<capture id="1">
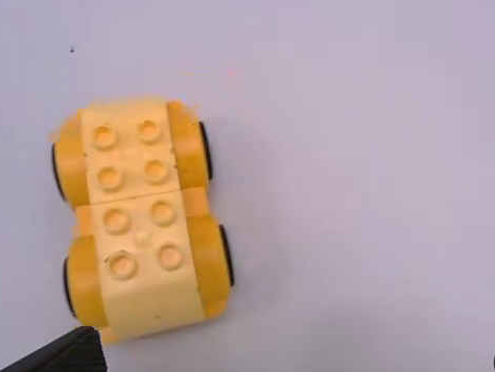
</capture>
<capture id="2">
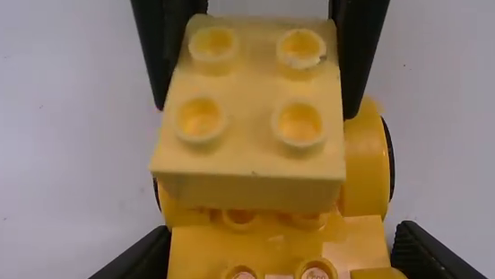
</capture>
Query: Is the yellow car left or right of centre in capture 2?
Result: right
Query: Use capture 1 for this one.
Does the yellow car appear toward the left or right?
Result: left
